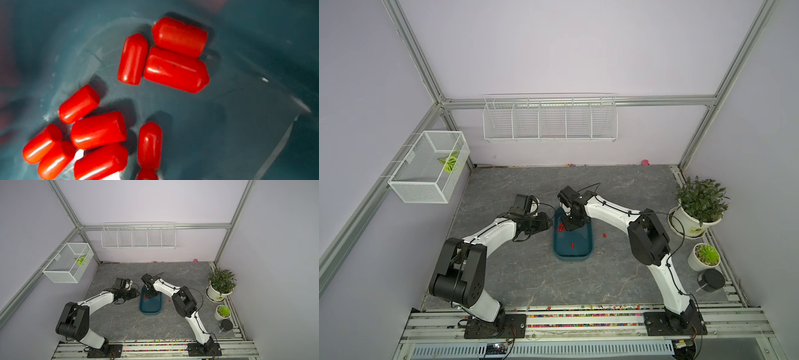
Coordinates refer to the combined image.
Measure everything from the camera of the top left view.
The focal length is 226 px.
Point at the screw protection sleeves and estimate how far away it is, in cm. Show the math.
Pixel: (98, 133)
Edge pixels: (71, 137), (125, 125)
Size in pixels = sqrt((125 - 71)^2 + (137 - 125)^2) = 55 px
Real size: about 2.3 cm
Depth = focal length * real size / size in pixels = 226 * 2.3 / 55 = 9.5 cm
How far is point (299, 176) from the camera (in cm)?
9.5
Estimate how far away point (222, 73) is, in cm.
9.0
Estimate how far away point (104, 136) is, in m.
0.09
